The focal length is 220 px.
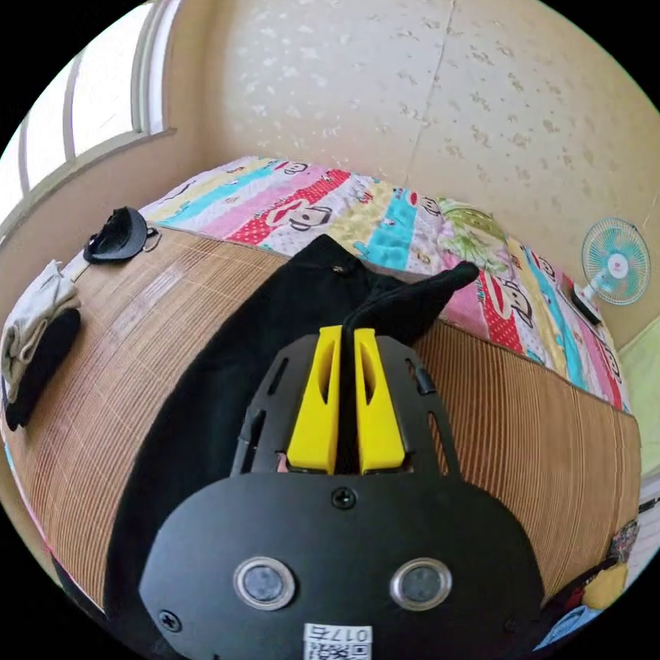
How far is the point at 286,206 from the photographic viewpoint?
583 mm

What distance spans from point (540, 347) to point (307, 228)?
63.7cm

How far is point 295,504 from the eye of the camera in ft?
0.140

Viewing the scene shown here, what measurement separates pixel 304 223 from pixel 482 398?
1.806 ft

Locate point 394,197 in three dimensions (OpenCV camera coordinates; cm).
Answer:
(24.0, -50.9, 71.6)

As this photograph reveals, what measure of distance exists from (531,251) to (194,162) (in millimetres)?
1969

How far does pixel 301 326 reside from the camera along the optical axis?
0.307 m

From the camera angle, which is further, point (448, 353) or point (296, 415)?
point (448, 353)

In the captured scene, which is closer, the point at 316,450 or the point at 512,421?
the point at 316,450

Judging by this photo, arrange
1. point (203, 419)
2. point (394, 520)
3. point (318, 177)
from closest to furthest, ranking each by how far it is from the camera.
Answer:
1. point (394, 520)
2. point (203, 419)
3. point (318, 177)

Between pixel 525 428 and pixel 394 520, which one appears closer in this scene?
pixel 394 520

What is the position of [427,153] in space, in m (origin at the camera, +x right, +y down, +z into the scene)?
(0.402, -0.762, 0.681)

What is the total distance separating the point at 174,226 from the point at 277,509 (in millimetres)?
733

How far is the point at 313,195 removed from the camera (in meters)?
0.653

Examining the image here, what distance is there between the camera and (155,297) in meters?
0.342

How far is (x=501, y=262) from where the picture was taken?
52.4cm

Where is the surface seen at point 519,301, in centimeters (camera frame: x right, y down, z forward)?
(50.9, -7.9, 44.2)

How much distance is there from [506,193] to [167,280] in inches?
48.32

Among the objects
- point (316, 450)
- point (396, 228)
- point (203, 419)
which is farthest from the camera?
point (396, 228)

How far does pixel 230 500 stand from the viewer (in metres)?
0.042

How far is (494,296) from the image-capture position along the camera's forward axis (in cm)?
43.6

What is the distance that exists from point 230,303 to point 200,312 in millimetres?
54

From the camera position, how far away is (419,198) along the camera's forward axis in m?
0.744
